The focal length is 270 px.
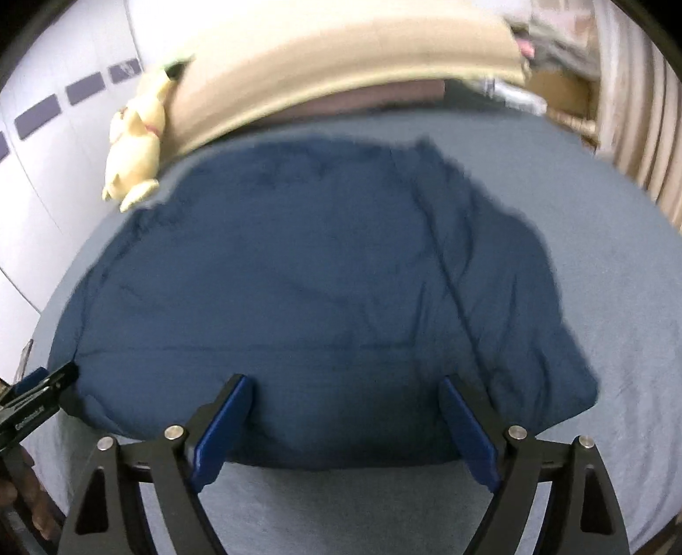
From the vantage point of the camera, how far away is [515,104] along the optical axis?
674mm

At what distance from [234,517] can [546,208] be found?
0.434 m

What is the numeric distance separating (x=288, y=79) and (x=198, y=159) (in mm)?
290

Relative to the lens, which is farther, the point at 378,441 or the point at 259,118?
the point at 259,118

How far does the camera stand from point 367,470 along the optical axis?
12.0 centimetres

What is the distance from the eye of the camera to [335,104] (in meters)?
0.585

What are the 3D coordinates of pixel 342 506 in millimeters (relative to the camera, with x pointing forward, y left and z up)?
(107, -1, -123)

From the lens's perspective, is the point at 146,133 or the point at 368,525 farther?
the point at 146,133

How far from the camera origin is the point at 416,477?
113 mm

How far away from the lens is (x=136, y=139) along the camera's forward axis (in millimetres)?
459

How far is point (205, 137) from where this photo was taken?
60.3 centimetres

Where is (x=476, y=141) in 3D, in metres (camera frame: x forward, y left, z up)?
(0.408, -0.247, 0.257)

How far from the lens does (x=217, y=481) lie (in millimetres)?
123

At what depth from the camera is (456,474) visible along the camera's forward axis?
110 millimetres

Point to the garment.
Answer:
(294,279)

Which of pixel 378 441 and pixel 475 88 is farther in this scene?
pixel 475 88

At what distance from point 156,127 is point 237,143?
0.263 metres

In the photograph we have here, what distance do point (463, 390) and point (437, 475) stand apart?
0.069 metres
